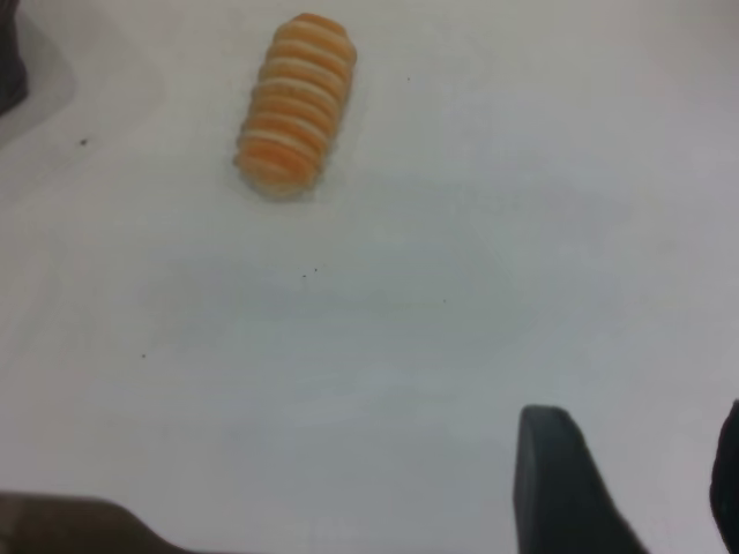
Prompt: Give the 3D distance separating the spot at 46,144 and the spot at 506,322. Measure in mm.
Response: around 348 millimetres

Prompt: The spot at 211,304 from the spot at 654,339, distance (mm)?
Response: around 286 millimetres

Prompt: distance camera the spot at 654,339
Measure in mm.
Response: around 455 millimetres

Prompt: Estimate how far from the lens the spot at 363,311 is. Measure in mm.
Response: around 458 millimetres

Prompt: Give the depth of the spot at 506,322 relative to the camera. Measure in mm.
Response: around 457 millimetres

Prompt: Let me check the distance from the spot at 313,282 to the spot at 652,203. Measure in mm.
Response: around 246 millimetres

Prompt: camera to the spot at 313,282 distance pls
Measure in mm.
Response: around 467 millimetres

